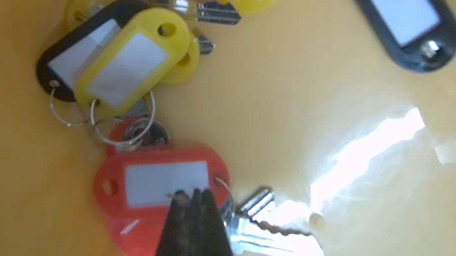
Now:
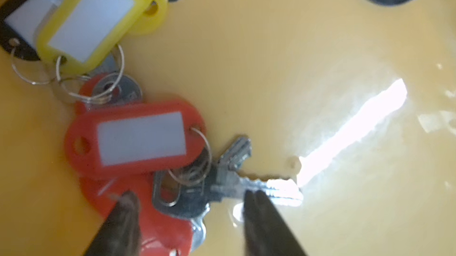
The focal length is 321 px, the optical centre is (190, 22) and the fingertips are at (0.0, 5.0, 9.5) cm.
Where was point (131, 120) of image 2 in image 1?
[158, 166]
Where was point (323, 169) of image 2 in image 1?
[345, 228]
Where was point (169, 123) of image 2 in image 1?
[194, 171]
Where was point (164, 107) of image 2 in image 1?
[191, 155]
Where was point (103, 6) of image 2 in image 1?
[139, 57]
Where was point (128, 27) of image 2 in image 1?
[161, 76]
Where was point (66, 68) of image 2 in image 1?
[99, 111]
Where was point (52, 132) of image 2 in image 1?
[84, 171]
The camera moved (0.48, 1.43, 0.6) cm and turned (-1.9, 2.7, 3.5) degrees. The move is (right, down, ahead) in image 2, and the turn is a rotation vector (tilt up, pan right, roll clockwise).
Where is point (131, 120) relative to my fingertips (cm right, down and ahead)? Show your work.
In image 1: (158, 166)
Lens distortion: small
Without the rotation = (158, 166) rotated by (1.9, -2.7, -3.5) degrees = (152, 156)
Disparity in y = 156 - 120 = 36 px
Pixels from centre = 156 - 22 = 134 px
Depth = (focal length * move down - pixels from centre * move ahead) / disparity = (321 * 1.43 - 134 * 0.6) / 36 = (459.03 - 80.4) / 36 = 378.63 / 36 = 10.5 cm
Right of the camera: about -1.9 cm
Down from the camera: about 3.0 cm
From the fingertips = (right, down, depth) - fingertips = (-1.9, 3.0, 10.5) - (0.0, 5.0, 9.5) = (-1.9, -2.0, 1.0) cm
Would the fingertips close on that exact spot? no
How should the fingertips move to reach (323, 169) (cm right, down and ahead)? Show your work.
In image 1: (345, 228)
Lens distortion: small, but non-square pixels can throw off triangulation
Depth: about 11.4 cm
Right of the camera: about 4.7 cm
Down from the camera: about 4.9 cm
From the fingertips = (right, down, depth) - fingertips = (4.7, 4.9, 11.4) - (0.0, 5.0, 9.5) = (4.7, -0.1, 1.9) cm
Would the fingertips close on that exact spot? no
